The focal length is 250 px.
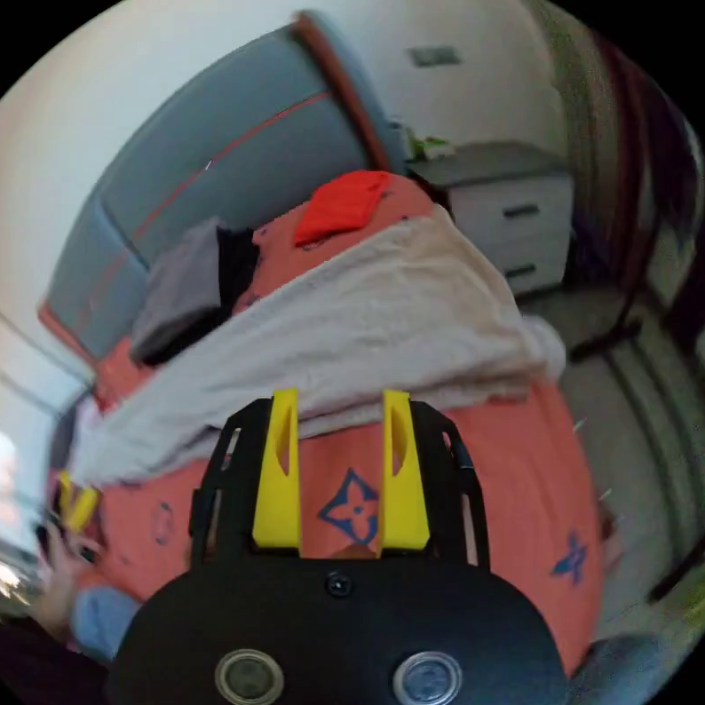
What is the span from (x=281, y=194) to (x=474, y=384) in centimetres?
82.6

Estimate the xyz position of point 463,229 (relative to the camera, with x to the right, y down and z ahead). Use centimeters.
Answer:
(32.5, -36.6, 66.4)

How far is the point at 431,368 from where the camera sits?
21.5 centimetres

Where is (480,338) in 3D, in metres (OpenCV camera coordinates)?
(0.114, -0.015, 0.210)

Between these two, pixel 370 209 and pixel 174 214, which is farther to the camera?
pixel 174 214

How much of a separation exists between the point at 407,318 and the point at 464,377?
0.09m

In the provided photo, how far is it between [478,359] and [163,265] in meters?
0.78

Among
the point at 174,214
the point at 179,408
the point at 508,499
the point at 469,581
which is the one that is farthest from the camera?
the point at 174,214

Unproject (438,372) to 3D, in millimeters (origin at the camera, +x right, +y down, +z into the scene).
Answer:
(74, 16, 210)

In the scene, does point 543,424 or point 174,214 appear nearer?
point 543,424

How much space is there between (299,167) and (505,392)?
2.718ft

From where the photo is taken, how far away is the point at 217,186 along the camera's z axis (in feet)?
2.24

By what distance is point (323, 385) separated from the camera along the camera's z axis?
259 millimetres

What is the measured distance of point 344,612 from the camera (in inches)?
1.25

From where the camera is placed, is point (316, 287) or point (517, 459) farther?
point (316, 287)

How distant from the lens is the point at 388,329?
0.27 m

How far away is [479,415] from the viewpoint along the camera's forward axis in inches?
7.56

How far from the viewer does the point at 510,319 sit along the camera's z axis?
209mm

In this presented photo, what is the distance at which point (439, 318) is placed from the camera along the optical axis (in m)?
0.25

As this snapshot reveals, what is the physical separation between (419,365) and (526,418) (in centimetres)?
10.4

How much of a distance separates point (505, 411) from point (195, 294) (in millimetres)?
553

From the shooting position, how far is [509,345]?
0.20 metres

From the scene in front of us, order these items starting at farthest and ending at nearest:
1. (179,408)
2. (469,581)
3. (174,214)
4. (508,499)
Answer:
(174,214) → (179,408) → (508,499) → (469,581)
